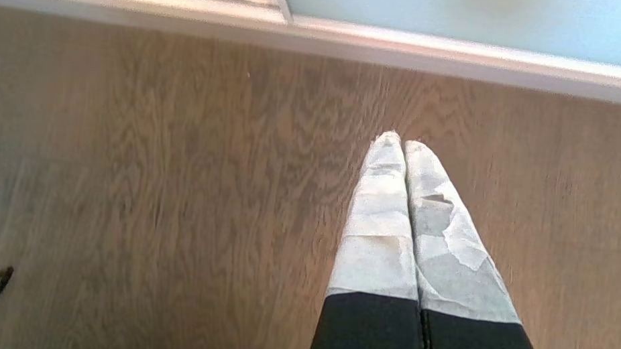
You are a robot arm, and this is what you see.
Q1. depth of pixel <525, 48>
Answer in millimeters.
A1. About 547 millimeters from the camera.

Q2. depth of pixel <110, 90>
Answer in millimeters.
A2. About 706 millimeters from the camera.

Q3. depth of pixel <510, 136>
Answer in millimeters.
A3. About 633 millimeters from the camera.

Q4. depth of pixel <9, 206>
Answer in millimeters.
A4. About 699 millimeters from the camera.

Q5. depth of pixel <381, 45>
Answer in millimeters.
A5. About 604 millimeters from the camera.

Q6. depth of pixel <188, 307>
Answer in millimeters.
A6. About 651 millimeters from the camera.

